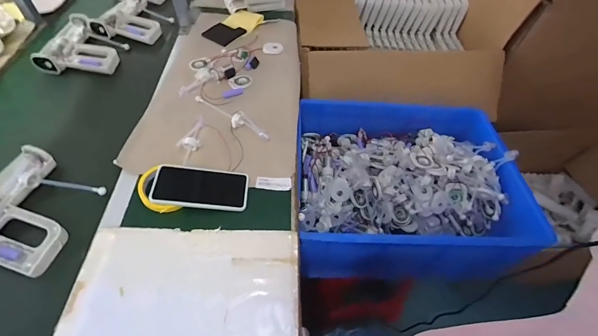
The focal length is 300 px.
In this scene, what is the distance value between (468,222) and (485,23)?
78.1cm

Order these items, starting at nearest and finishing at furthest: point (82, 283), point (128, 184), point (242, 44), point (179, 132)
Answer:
1. point (82, 283)
2. point (128, 184)
3. point (179, 132)
4. point (242, 44)

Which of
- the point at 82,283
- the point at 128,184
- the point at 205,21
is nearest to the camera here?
the point at 82,283

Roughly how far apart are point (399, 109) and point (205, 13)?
2.288ft

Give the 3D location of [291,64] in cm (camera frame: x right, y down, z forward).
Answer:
(-2.0, -28.6, 81.9)

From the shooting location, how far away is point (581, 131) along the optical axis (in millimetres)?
1032

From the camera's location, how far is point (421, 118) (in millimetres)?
808

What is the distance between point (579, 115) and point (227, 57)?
119.8cm

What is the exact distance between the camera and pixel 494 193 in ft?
2.233

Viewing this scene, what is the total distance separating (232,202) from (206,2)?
2.676 ft

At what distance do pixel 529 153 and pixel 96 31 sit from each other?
1672mm

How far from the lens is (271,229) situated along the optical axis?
0.530 meters

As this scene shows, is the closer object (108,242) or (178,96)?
(108,242)

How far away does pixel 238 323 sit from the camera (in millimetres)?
442

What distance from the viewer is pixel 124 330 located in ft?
1.387

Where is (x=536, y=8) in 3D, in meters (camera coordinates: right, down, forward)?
(0.682, -0.459, 0.851)

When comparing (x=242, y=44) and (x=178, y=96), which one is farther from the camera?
(x=242, y=44)

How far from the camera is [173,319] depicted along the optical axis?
43.6 centimetres

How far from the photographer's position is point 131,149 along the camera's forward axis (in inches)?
23.44

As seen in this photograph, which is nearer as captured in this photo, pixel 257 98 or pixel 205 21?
pixel 257 98

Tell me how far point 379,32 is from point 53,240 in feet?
4.132

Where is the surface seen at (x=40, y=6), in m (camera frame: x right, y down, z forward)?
(-0.803, -0.502, 0.920)

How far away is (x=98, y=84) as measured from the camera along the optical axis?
75.0cm
